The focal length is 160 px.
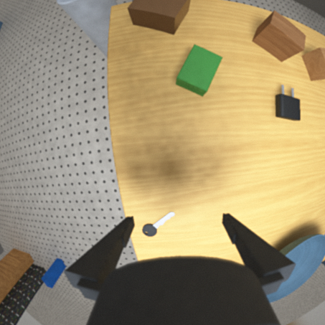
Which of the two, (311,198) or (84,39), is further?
(84,39)

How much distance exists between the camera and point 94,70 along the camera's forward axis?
2.521 feet

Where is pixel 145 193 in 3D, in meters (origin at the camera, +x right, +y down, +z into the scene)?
(-0.020, 0.037, 0.189)

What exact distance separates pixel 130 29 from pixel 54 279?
5.171 feet

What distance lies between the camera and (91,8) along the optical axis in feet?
0.520

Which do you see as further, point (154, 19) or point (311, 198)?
point (311, 198)

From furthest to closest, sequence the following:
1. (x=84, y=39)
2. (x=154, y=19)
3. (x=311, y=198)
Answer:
(x=84, y=39) → (x=311, y=198) → (x=154, y=19)

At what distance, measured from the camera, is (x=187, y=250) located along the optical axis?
20.4 cm

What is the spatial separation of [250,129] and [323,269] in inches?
113.30

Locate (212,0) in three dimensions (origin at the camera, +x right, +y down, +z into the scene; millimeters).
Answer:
(63, -235, 135)

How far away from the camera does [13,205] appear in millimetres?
980

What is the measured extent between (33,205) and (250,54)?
1.485 metres

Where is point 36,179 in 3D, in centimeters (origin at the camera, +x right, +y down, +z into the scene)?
(-93.0, 11.9, 91.2)

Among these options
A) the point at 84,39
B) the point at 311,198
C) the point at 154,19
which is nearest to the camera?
the point at 154,19

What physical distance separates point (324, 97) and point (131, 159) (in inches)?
12.70

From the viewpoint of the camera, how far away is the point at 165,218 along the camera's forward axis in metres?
0.192

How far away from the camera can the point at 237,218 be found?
0.192 metres

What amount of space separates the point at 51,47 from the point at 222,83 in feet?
4.181

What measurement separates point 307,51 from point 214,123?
229 mm

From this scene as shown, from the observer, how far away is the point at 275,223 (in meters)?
0.192

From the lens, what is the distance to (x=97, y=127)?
0.829m

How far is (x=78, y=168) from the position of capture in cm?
87.8
